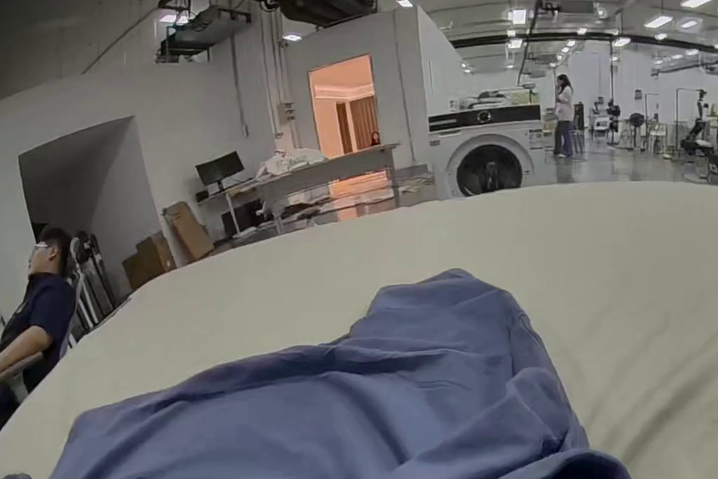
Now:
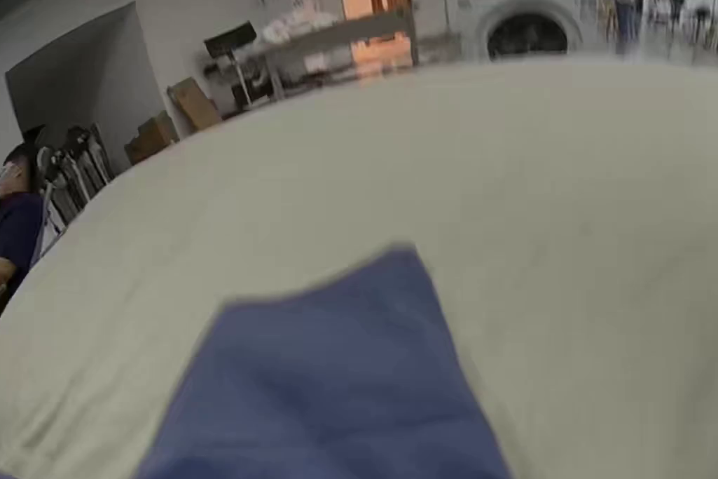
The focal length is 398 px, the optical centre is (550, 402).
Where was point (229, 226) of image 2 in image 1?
[350, 301]
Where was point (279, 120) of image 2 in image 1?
[337, 247]
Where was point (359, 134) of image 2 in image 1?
[415, 259]
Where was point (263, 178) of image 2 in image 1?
[357, 279]
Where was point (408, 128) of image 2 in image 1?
[447, 257]
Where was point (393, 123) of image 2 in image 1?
[435, 254]
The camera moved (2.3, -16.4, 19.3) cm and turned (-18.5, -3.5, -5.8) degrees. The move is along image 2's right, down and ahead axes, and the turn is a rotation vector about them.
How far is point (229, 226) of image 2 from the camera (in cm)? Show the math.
In image 1: (350, 301)
Lens distortion: too large to triangulate
Depth ~ 20.4 cm
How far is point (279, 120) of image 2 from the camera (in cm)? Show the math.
In image 1: (337, 247)
Lens distortion: too large to triangulate
Depth ~ 35.3 cm
